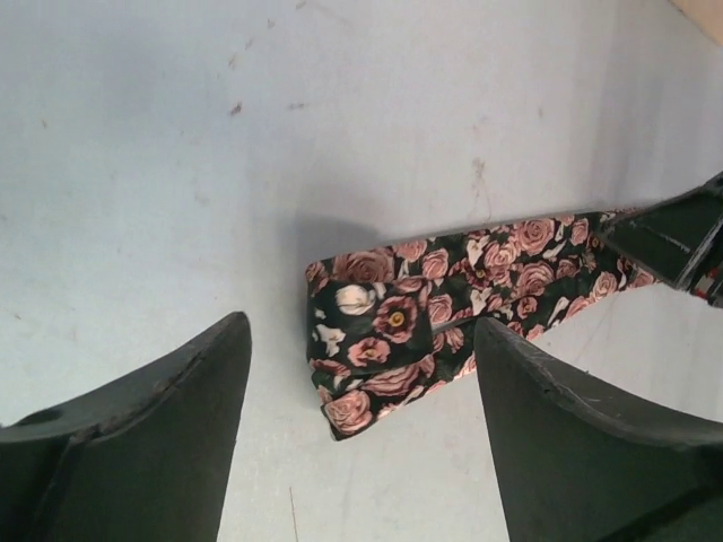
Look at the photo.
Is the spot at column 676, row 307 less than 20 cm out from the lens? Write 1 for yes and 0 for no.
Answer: 0
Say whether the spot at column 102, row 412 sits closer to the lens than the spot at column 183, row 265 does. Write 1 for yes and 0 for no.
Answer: 1
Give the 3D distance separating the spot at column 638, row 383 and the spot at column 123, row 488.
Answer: Around 45.1 cm.
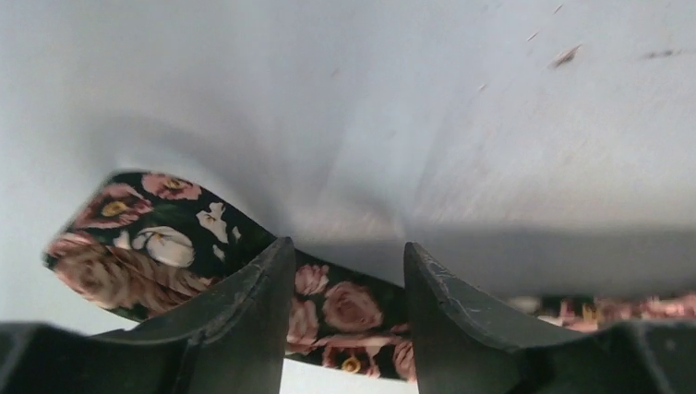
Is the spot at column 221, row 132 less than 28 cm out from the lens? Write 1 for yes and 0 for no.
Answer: 1
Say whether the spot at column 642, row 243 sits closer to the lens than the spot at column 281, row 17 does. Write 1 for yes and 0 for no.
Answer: 0
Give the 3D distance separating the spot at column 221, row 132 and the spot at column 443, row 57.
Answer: Around 7.9 cm.
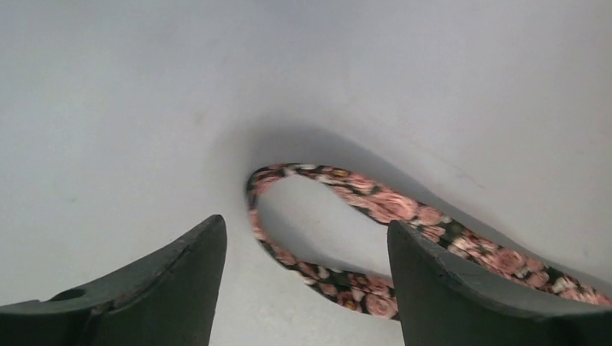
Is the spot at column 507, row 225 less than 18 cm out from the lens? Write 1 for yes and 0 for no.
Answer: 0
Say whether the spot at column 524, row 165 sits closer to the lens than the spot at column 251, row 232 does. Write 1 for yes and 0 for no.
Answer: 0
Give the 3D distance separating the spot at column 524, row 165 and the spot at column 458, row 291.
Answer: Around 29.1 cm.
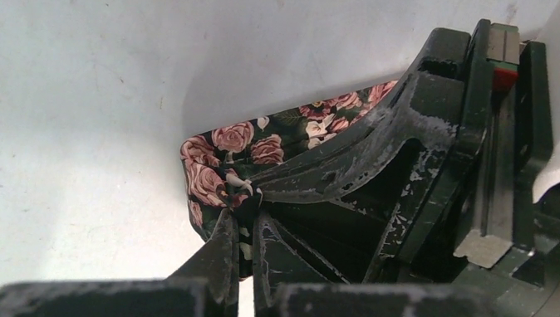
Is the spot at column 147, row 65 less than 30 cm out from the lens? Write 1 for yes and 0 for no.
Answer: 1
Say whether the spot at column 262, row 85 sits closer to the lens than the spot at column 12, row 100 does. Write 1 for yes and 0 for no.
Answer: 0
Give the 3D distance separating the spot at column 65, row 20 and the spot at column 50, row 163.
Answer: Around 6.0 cm.
